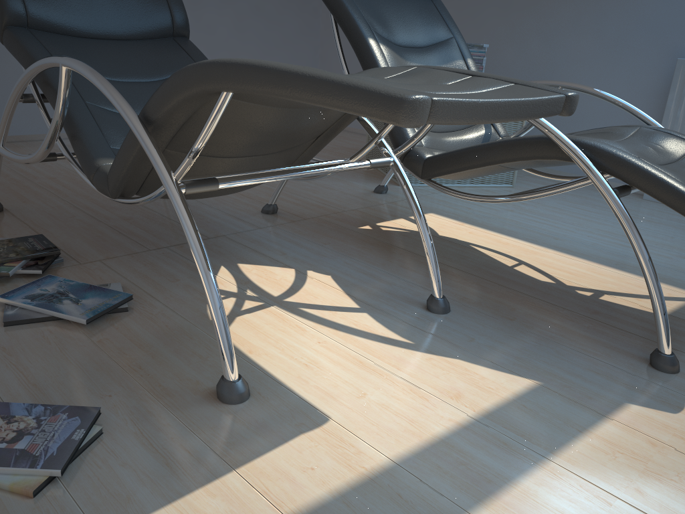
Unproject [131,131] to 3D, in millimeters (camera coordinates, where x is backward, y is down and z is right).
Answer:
(-1498, -317, -533)

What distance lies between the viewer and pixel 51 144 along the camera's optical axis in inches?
72.2

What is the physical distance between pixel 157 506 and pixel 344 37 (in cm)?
475

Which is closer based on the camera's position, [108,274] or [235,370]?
[235,370]

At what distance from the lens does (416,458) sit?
46.1 inches

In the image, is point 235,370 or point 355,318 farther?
point 355,318

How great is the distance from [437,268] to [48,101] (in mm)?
1460

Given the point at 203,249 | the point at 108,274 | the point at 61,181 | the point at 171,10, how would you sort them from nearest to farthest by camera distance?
the point at 203,249 < the point at 108,274 < the point at 171,10 < the point at 61,181

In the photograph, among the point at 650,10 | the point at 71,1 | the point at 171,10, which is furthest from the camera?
the point at 650,10

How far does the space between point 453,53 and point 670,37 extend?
165 centimetres

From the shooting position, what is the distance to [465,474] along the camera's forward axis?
1.14 meters

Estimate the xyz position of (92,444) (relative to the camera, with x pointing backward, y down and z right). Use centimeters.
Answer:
(-115, 36, -48)

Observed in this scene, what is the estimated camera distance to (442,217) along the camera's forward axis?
2851 millimetres

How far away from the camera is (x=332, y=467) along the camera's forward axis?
3.71 feet

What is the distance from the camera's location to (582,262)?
2363 millimetres

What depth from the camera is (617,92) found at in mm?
3633

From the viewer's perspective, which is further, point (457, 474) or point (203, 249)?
point (203, 249)

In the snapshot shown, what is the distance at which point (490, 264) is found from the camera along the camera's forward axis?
227 cm

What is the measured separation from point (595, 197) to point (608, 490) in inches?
106

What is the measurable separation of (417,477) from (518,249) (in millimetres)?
1528

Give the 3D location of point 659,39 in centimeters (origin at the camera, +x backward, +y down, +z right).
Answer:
(-342, -125, 182)

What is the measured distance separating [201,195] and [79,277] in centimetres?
47

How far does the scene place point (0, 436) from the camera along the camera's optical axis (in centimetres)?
110
